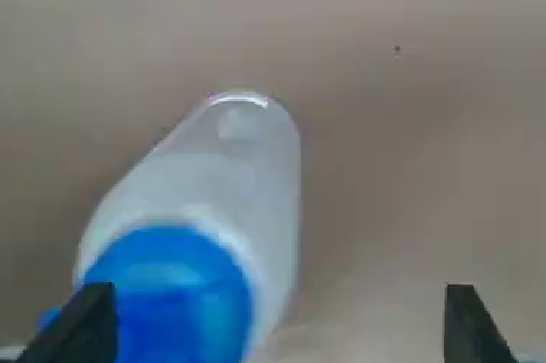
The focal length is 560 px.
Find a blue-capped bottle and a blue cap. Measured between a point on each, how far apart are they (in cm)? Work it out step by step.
Blue-capped bottle: pixel (193, 236), depth ≈ 18.9 cm
Blue cap: pixel (185, 306), depth ≈ 17.3 cm
Gap in the image plane ≈ 1.8 cm
Depth gap = 18.9 − 17.3 = 1.6 cm
Distance = √(gap in the image plane² + depth gap²) = √(1.8² + 1.6²) = 2.4 cm
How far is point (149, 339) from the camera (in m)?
0.171
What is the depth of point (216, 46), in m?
0.412
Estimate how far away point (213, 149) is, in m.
0.271
